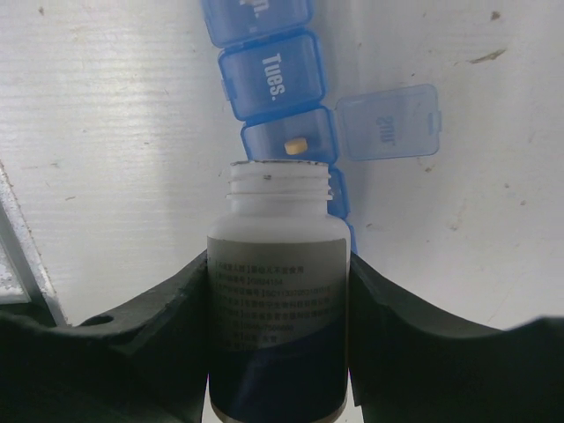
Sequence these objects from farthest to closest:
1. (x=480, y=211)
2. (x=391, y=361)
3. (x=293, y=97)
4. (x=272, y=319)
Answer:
(x=480, y=211) → (x=293, y=97) → (x=272, y=319) → (x=391, y=361)

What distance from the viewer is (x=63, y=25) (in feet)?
0.459

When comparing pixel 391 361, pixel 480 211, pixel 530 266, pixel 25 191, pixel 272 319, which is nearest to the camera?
pixel 391 361

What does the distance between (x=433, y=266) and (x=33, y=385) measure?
0.678 ft

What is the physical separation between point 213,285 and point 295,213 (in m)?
0.035

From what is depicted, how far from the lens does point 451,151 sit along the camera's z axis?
175 millimetres

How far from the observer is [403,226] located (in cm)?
19.4

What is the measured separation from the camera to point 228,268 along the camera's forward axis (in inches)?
4.11

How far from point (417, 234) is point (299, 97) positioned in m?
0.110

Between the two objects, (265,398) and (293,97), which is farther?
(293,97)

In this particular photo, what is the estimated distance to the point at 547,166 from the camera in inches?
7.18

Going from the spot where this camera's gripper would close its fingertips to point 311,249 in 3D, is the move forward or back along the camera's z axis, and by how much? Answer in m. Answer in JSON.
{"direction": "back", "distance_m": 0.048}

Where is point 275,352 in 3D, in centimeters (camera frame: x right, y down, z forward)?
(-0.2, 4.1, 10.1)

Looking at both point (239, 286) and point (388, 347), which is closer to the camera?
point (388, 347)

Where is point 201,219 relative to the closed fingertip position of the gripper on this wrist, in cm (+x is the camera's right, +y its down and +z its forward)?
(-4.2, -1.4, 3.4)

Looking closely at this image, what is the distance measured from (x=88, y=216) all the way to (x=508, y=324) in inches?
10.81

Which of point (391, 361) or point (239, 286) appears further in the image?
point (239, 286)

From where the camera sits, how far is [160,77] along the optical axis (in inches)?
5.94

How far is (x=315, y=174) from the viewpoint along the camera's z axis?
109 millimetres

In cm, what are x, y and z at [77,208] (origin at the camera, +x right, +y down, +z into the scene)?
(-10.7, -0.3, 17.6)

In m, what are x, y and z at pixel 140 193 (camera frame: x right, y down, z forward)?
(-0.073, -0.011, 0.175)

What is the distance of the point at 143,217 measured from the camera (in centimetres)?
18.1

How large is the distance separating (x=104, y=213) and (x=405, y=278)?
0.177 metres

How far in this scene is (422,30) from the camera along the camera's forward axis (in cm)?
14.9

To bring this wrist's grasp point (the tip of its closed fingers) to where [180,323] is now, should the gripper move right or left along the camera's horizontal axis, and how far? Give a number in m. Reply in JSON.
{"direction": "left", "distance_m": 0.025}

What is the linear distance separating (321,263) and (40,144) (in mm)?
147

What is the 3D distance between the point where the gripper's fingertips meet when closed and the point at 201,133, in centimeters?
6.9
